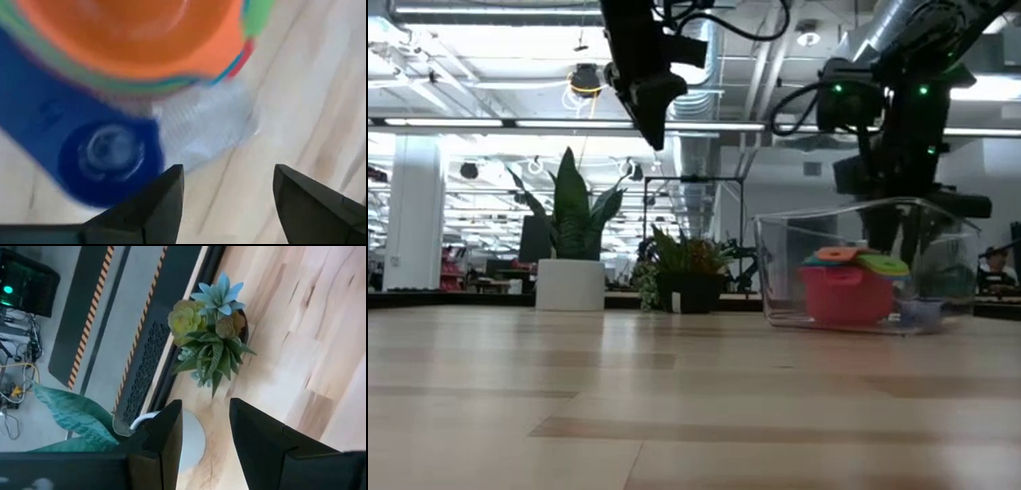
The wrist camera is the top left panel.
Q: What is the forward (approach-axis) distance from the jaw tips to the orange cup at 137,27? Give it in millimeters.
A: 47 mm
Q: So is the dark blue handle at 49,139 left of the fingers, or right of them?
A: Left
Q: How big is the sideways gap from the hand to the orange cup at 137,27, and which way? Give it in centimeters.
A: 4.7 cm left
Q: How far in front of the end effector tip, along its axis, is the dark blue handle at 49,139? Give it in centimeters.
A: 3.0 cm
